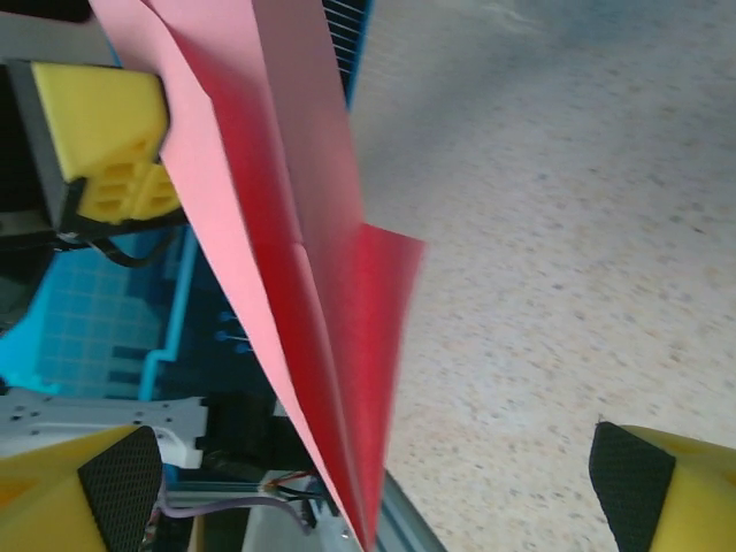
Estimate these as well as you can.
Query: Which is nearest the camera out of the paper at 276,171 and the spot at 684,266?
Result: Out of the paper at 276,171 and the spot at 684,266, closest to the camera is the paper at 276,171.
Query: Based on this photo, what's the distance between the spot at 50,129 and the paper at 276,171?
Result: The Euclidean distance from the spot at 50,129 to the paper at 276,171 measures 7.7 cm.
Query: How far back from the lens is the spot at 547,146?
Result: The range from the camera to the spot at 547,146 is 28.4 cm.
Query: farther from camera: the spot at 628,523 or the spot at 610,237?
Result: Given the spot at 628,523 and the spot at 610,237, the farther one from the lens is the spot at 610,237.
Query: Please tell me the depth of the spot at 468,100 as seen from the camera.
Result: The depth of the spot at 468,100 is 38.9 cm.
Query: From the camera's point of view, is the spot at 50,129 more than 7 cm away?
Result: Yes
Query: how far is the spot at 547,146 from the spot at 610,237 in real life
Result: distance from the spot at 610,237 to the spot at 547,146 is roughly 8.5 cm
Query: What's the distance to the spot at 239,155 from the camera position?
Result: In this image, the depth of the spot at 239,155 is roughly 10.9 cm.
